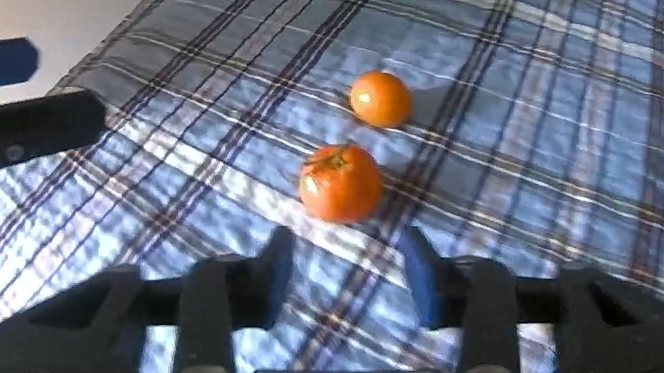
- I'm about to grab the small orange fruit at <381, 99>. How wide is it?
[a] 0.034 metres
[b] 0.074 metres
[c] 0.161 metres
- a
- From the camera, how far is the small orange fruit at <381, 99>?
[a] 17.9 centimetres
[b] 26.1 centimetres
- b
